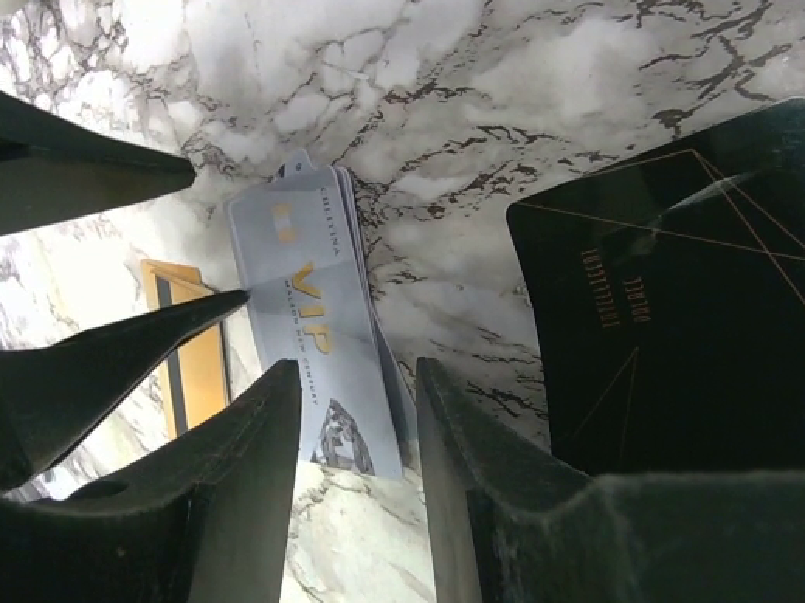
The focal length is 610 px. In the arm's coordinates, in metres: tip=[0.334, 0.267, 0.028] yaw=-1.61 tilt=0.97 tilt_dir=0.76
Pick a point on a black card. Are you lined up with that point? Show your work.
Black card: pixel (697, 273)
Spot straight below the gripper: (357, 373)
Offset right in the picture ≈ 0.072 m
Offset up in the picture ≈ 0.035 m
Picture right, in the arm's axes = (cos(yaw), sin(yaw)) = (cos(-1.61), sin(-1.61)) = (-0.039, -0.999)
Picture up, in the arm's axes = (-sin(yaw), cos(yaw)) = (0.999, -0.039)
Move = offset right × picture right + offset up × picture up = 0.072 × (-0.039, -0.999) + 0.035 × (0.999, -0.039) = (0.032, -0.073) m
New position = tip + move = (0.334, 0.267) + (0.032, -0.073) = (0.366, 0.194) m
Length of the move = √(0.032² + (-0.073)²) = 0.080 m
Lined up (within 0.02 m)? 0.080 ≥ 0.02, so no
